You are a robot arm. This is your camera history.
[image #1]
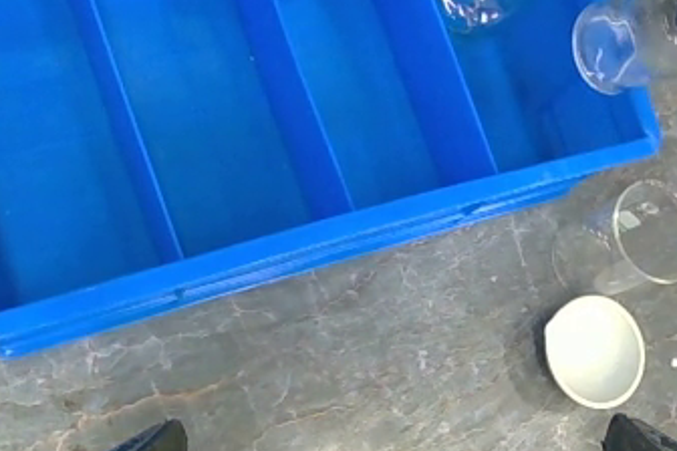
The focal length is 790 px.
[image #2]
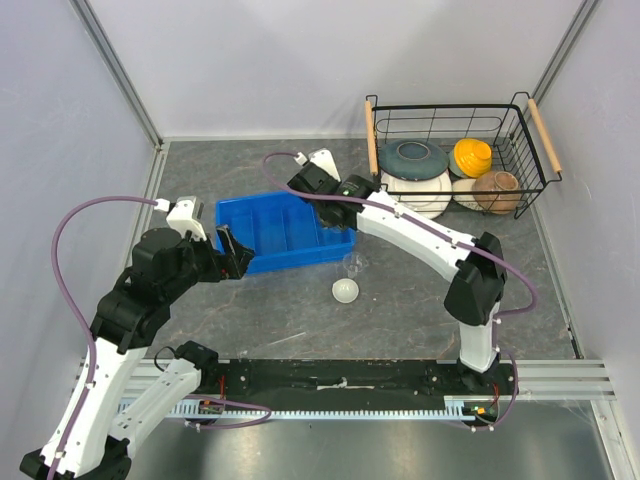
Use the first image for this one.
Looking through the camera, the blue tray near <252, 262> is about 32.2 centimetres away.
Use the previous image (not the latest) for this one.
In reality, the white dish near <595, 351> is 6.7 centimetres wide.
